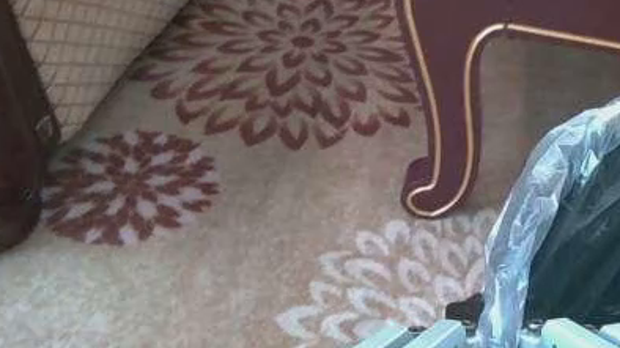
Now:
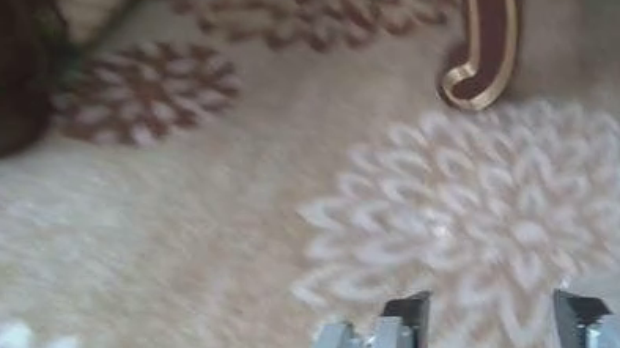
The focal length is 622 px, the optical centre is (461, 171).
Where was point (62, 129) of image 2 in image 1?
[48, 225]
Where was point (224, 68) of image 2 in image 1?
[203, 163]
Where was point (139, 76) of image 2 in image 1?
[122, 169]
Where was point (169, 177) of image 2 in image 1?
[155, 280]
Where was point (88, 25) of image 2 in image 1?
[76, 122]
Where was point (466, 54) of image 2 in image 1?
[430, 177]
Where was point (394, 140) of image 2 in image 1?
[360, 248]
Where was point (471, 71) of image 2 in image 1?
[431, 185]
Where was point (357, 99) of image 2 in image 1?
[327, 203]
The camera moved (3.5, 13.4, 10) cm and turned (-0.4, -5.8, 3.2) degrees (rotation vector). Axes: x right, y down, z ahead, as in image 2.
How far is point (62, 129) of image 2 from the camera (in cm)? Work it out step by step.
In image 1: (48, 225)
Lens distortion: small
With the camera's turn undone = (48, 225) rotated by (0.4, 5.8, -3.2) degrees = (137, 238)
Parallax in y = 238 - 129 = 109 px
Pixels from centre = 238 - 171 = 67 px
Depth = (focal length * move down - pixels from centre * move ahead) / parallax = (622 * 13.4 - 67 * 10) / 109 = (8334.8 - 670) / 109 = 7664.8 / 109 = 70.3 cm
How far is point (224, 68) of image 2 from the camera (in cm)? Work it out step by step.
In image 1: (203, 163)
Lens distortion: small
With the camera's turn undone = (203, 163) rotated by (0.4, 5.8, -3.2) degrees = (274, 171)
Parallax in y = 171 - 68 = 103 px
Pixels from centre = 171 - 171 = 0 px
Depth = (focal length * move down - pixels from centre * move ahead) / parallax = (622 * 13.4 - 0 * 10) / 103 = (8334.8 - 0) / 103 = 8334.8 / 103 = 80.9 cm
